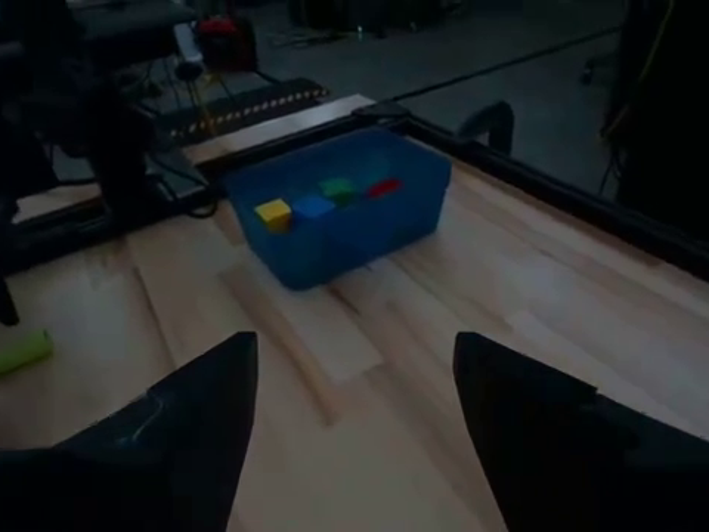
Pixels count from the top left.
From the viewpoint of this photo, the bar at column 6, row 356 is 0.36 m away.
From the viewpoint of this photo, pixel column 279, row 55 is 4.03 m away.
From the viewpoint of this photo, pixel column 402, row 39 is 4.11 m away.
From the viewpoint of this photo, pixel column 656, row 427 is 0.07 m away.
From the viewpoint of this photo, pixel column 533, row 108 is 2.77 m away.
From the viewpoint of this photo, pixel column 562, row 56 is 3.40 m away.
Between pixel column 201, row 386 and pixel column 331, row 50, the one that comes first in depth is pixel column 201, row 386.
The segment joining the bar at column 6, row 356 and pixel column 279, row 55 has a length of 4.13 m.
